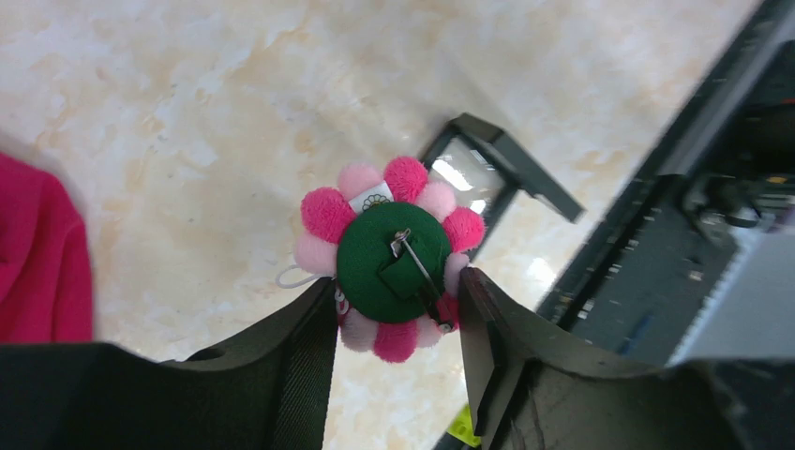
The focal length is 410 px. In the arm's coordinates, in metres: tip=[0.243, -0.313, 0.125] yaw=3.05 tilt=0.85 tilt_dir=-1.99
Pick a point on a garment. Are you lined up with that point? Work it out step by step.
Garment: pixel (45, 266)
Going straight down, the gripper lands at: (404, 277)
Offset right in the picture ≈ -0.142 m
Offset up in the picture ≈ -0.003 m
Picture right, in the arm's axes = (cos(yaw), sin(yaw)) = (cos(3.05), sin(3.05)) = (-0.996, 0.091)
Picture up, in the arm's axes = (-sin(yaw), cos(yaw)) = (-0.091, -0.996)
Move = offset right * picture right + offset up * picture up = -0.142 * (-0.996, 0.091) + (-0.003) * (-0.091, -0.996) = (0.142, -0.010) m
New position = tip + move = (0.243, -0.313) + (0.142, -0.010) = (0.385, -0.323) m
Length of the move = sqrt(0.142^2 + (-0.010)^2) = 0.142 m
Lined up (within 0.02 m)? 0.142 >= 0.02, so no
